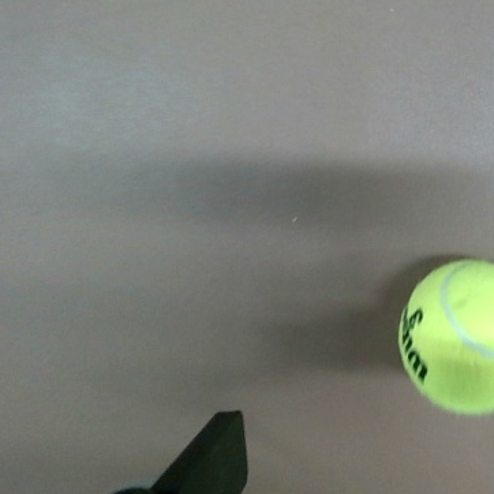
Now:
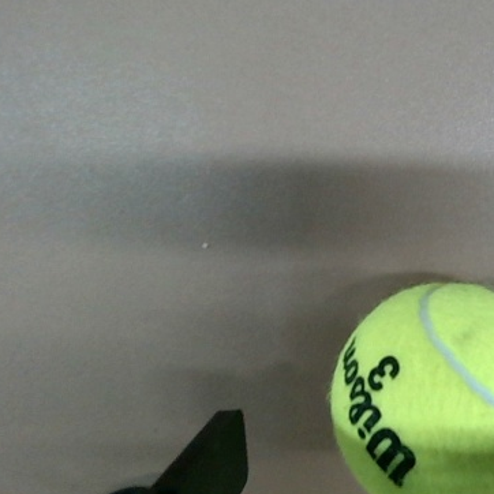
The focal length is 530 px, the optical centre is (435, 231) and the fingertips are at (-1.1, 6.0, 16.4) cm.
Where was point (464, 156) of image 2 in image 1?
[475, 160]
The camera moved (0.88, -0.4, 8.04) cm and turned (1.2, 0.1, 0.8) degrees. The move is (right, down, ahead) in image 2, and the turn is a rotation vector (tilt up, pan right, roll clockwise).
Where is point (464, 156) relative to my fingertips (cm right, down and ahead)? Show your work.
In image 1: (475, 160)
Lens distortion: small
Corrected for the turn = (475, 160) rotated by (-1.2, -0.1, -0.8) degrees = (473, 171)
Parallax in y = 171 - 156 = 15 px
Pixels from centre = 171 - 231 = -60 px
Depth = (focal length * move down - pixels from centre * move ahead) / parallax = (530 * (-0.4) - (-60) * 8.04) / 15 = (-212 - (-482.4)) / 15 = 270.4 / 15 = 18.0 cm
Right of the camera = (x - centre x) * depth / focal length = (464 - 435) * 18.0 / 530 = 1.0 cm
Down from the camera = (y - centre y) * depth / focal length = (156 - 231) * 18.0 / 530 = -2.5 cm
From the fingertips = (right, down, depth) - fingertips = (1.0, -2.5, 18.0) - (-1.1, 6.0, 16.4) = (2.1, -8.5, 1.6) cm
Between the fingers? no
